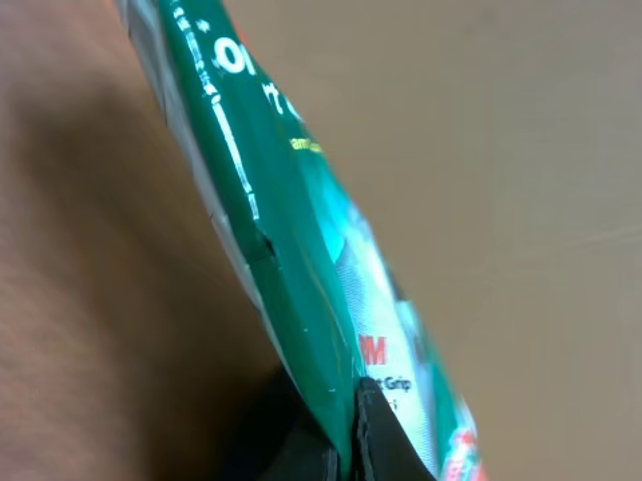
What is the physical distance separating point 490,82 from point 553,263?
0.376 feet

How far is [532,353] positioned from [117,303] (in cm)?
25.9

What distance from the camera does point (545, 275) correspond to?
25.4 centimetres

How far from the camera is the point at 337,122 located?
24.4 cm

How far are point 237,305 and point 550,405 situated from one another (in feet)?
0.795

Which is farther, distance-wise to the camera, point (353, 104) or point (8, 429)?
point (353, 104)

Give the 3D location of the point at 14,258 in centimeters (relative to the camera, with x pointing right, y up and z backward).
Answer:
(-11.6, -0.7, -17.1)

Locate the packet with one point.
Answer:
(286, 241)

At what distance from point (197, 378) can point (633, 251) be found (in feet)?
0.791

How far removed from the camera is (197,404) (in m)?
0.213

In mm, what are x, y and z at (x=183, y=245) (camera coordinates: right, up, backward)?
(-73, -2, -237)

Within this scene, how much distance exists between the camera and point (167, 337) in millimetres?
212

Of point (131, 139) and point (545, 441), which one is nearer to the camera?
point (131, 139)

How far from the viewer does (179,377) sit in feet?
0.690

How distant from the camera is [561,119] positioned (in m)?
0.204

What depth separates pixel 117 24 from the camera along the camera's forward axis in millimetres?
245

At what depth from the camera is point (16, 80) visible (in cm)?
19.3

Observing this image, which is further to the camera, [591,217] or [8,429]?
[591,217]
